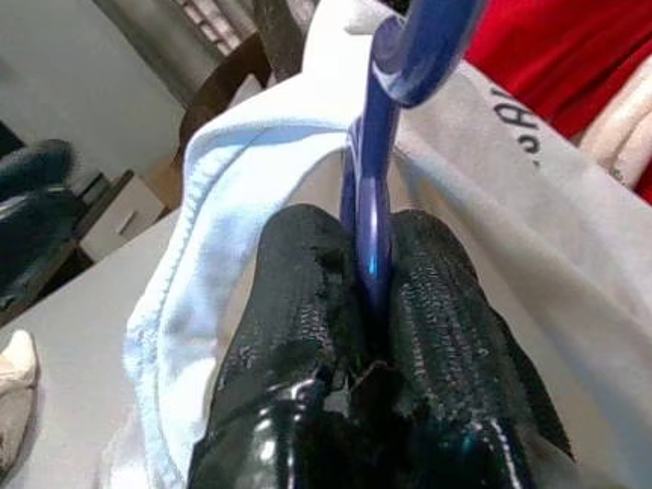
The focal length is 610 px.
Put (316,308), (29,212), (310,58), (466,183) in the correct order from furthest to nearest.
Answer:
(29,212) > (310,58) > (466,183) > (316,308)

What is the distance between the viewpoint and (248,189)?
0.461 ft

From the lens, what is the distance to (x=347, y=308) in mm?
69

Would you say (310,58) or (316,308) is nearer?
(316,308)

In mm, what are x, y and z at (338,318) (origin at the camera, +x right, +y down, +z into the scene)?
(1, 8, 67)

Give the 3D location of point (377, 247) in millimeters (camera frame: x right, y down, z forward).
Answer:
(7, 0, 78)

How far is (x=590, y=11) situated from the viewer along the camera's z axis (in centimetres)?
26.4

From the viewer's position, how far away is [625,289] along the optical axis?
0.188 metres

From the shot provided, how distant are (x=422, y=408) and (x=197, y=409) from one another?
4.63 inches

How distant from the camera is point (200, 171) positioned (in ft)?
0.494

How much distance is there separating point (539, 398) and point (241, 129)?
97 millimetres

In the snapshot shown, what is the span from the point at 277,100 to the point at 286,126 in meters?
0.012

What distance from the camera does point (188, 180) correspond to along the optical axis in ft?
0.509

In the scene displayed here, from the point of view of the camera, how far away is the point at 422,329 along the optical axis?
0.217ft

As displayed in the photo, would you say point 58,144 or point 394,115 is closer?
point 394,115

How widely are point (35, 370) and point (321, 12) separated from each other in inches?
29.70

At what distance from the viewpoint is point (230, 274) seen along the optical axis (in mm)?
150

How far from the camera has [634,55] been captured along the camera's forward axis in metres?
0.260

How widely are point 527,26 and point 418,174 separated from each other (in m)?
0.188

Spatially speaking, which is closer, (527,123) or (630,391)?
(630,391)

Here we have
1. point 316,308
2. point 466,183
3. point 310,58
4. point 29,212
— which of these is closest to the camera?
point 316,308

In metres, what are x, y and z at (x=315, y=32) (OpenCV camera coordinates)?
(-0.003, -0.065, 0.183)
